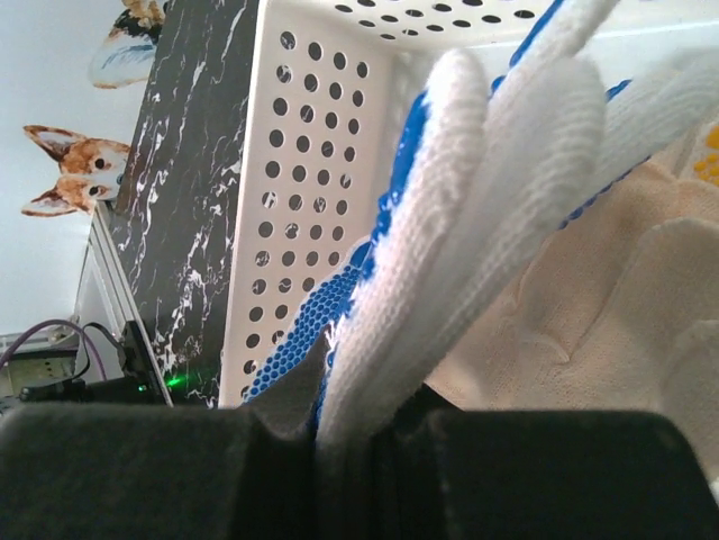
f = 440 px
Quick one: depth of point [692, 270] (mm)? 129
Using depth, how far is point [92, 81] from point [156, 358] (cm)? 34.9
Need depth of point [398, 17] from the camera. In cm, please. 19.8
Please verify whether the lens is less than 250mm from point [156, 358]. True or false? False
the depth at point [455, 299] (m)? 0.063
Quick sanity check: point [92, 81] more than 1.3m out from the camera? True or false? False
